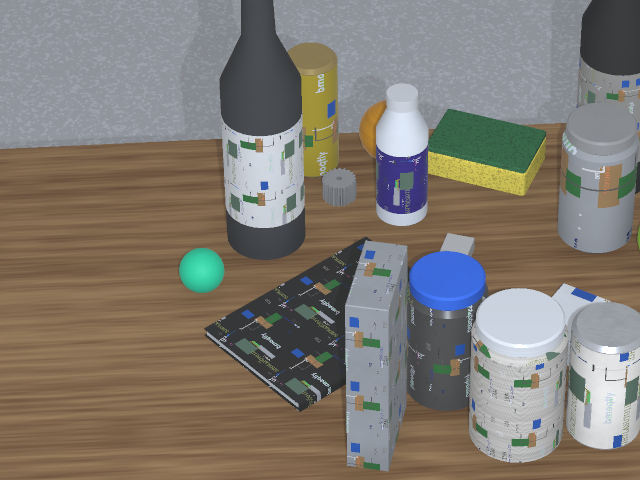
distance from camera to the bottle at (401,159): 2.43m
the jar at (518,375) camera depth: 2.16m
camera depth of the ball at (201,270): 2.38m
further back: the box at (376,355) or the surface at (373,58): the surface at (373,58)
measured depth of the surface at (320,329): 2.36m
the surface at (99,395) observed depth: 2.31m
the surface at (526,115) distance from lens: 4.09m
